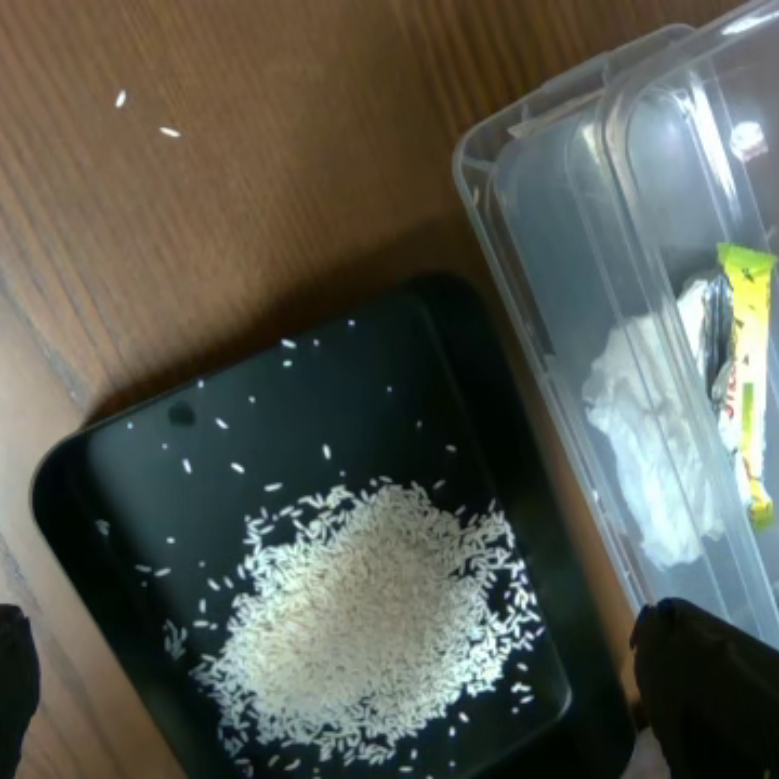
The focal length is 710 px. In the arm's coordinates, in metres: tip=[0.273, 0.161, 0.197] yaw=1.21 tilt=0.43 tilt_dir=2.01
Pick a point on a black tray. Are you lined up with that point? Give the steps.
Black tray: at (397, 392)
Where the gripper would land: (177, 397)
Error right in the image ≈ 0.098 m
Error up in the image ≈ -0.002 m
Image right, in the arm's axes = (cos(yaw), sin(yaw)) = (cos(1.21), sin(1.21)) = (0.353, 0.936)
Image up, in the arm's axes = (-sin(yaw), cos(yaw)) = (-0.936, 0.353)
Move = error right × image right + error up × image up = 0.098 × (0.353, 0.936) + (-0.002) × (-0.936, 0.353) = (0.036, 0.091) m
New position = tip + move = (0.273, 0.161) + (0.036, 0.091) = (0.309, 0.252) m
Length of the move = √(0.036² + 0.091²) = 0.098 m
Lined up (within 0.02 m)? 0.098 ≥ 0.02, so no
